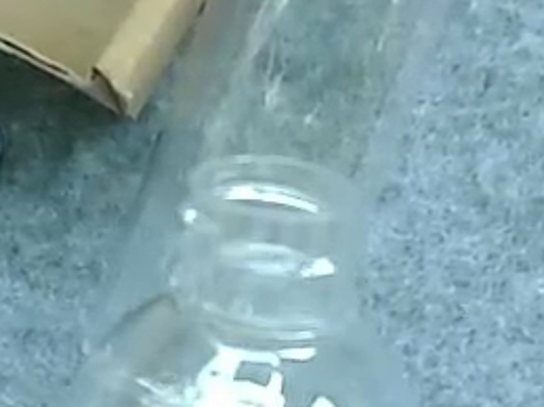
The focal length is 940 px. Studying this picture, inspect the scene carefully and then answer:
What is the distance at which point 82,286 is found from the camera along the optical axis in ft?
0.636

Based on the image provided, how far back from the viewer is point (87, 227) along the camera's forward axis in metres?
0.195

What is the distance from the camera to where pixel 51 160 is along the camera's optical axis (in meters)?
0.195

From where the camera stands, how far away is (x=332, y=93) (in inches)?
6.87

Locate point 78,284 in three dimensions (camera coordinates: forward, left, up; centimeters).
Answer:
(19.4, 4.0, -1.7)

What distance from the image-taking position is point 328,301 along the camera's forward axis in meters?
0.185

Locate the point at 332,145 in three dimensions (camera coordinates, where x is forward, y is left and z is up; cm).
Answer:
(17.6, -1.1, 1.0)

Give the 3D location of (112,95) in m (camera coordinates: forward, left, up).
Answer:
(0.166, 0.027, 0.018)

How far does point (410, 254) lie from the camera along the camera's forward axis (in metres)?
0.198

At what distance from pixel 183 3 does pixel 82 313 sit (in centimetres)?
6.8

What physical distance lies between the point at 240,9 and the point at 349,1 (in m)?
0.019

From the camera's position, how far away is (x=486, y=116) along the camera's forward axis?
20.0 cm

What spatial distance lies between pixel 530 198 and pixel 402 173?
2.7 centimetres

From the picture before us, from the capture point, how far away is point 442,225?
0.198m

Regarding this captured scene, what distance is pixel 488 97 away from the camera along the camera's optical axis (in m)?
0.200

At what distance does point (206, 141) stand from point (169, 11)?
28mm
